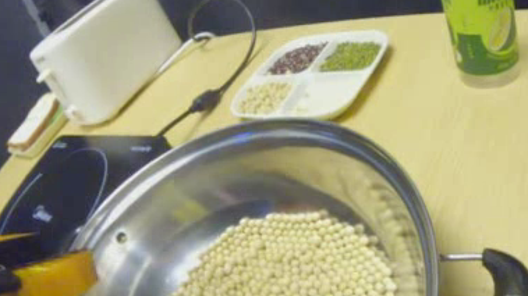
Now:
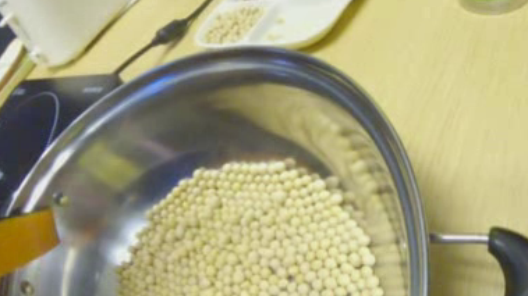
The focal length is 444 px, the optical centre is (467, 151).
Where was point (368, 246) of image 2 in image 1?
[390, 276]
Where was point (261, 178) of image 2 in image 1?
[299, 226]
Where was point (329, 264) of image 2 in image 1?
[358, 292]
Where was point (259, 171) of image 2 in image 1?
[298, 220]
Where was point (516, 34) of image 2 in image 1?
[509, 104]
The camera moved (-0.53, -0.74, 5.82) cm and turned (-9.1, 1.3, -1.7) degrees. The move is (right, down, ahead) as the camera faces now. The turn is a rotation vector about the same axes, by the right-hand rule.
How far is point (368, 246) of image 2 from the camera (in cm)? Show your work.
Match in image 1: (390, 276)
Lens distortion: too large to triangulate
Depth by eye: about 21.5 cm
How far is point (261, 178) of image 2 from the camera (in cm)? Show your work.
Match in image 1: (299, 226)
Lens distortion: too large to triangulate
Depth by eye: about 24.3 cm
